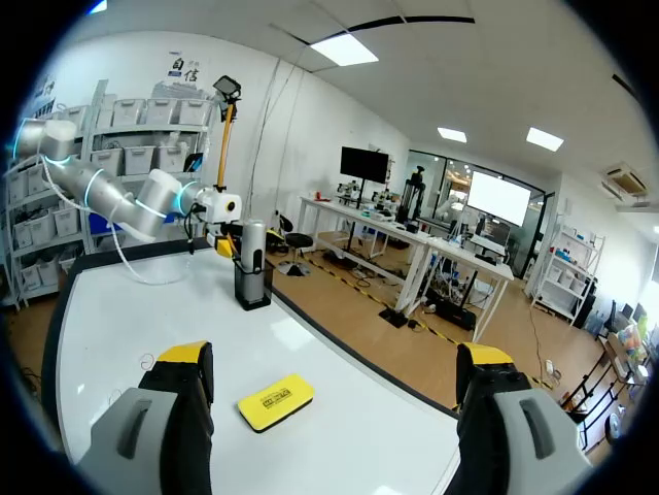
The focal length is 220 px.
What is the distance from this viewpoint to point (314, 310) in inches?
70.35

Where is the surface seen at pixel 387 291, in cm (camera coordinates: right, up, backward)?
(58.6, -43.2, -234.4)

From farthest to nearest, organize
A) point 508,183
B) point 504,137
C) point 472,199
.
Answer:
point 504,137 → point 472,199 → point 508,183

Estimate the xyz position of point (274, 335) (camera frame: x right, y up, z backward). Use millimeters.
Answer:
(-120, -165, -397)

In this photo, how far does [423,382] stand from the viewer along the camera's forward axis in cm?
119.4

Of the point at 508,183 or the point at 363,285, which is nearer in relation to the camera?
the point at 508,183

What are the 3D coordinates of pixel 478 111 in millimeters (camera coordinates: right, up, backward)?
(2180, 2137, -2240)

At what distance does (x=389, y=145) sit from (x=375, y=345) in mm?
4634

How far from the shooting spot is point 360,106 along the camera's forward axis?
11.385 ft

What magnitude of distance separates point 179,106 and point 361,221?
201.0 centimetres

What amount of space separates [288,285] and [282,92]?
2.518 m

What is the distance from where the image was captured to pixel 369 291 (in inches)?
89.77

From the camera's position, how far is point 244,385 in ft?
0.894

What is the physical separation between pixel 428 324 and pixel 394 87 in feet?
10.566

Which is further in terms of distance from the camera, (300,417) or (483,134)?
(483,134)

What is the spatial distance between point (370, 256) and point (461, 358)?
3.062 metres

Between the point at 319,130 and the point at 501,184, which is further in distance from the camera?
the point at 319,130

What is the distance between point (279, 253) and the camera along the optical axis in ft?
9.194

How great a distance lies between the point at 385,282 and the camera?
2568 mm

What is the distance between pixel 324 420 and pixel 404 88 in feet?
11.813

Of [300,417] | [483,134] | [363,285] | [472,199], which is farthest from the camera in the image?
[483,134]

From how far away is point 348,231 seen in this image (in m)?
4.267

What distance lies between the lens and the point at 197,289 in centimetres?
46.5
